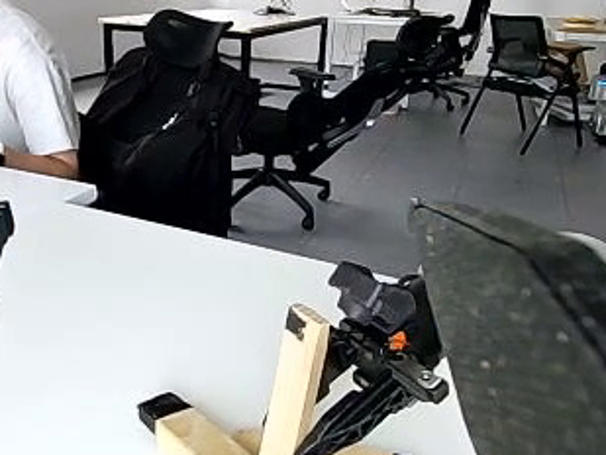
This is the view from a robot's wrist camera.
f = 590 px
Give me the range from the camera to the spot at pixel (350,401). In cm, please. Answer: About 36.9 cm.
I'd like the distance from the camera to the spot at pixel (473,344). In cm, please. Answer: About 8.4 cm.
So how far away from us is the spot at pixel (46,193) in this picture (cm)? Answer: About 81.4 cm.
The spot at pixel (401,387) — depth (cm)? Answer: About 37.3 cm.
At what distance from the camera does the spot at pixel (569,314) appear (cm)? Answer: About 6.7 cm.
Who's farther from the camera here, the spot at pixel (479,248) or the spot at pixel (71,250)? Answer: The spot at pixel (71,250).
